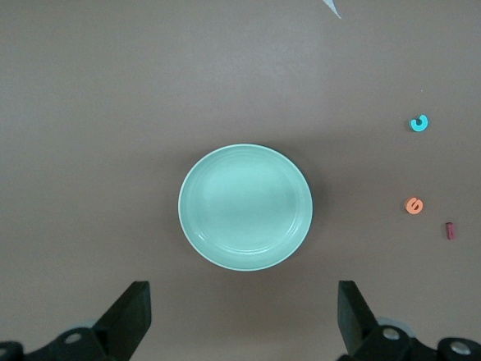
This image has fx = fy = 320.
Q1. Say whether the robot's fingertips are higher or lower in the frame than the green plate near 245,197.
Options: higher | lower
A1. lower

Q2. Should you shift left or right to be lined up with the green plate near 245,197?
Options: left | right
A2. left

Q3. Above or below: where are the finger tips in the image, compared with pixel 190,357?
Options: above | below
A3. above

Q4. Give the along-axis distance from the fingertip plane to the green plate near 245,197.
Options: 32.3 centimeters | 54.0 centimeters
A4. 32.3 centimeters

